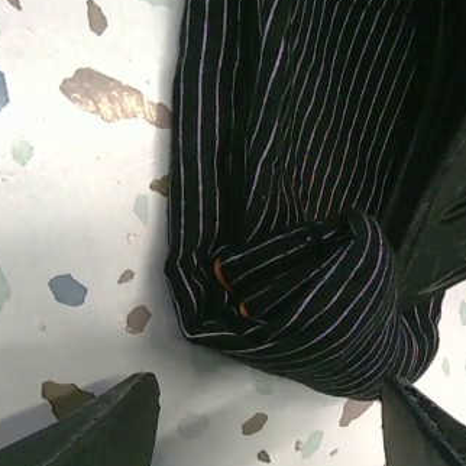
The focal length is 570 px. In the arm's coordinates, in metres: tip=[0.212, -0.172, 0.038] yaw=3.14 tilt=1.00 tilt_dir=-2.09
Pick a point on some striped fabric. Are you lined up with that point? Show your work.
Striped fabric: at (293, 128)
Going straight down, the gripper lands at: (210, 373)
Error right in the image: about 0.028 m
Error up in the image: about 0.078 m
Image right, in the arm's axes = (cos(yaw), sin(yaw)) = (cos(3.14), sin(3.14)) = (-1.000, 0.002)
Image up, in the arm's axes = (-sin(yaw), cos(yaw)) = (-0.002, -1.000)
Move = error right * image right + error up * image up = 0.028 * (-1.000, 0.002) + 0.078 * (-0.002, -1.000) = (-0.028, -0.078) m
Target = tip + move = (0.212, -0.172) + (-0.028, -0.078) = (0.184, -0.250) m
Distance to move = sqrt((-0.028)^2 + (-0.078)^2) = 0.083 m
Lined up (within 0.02 m)? 0.083 >= 0.02, so no
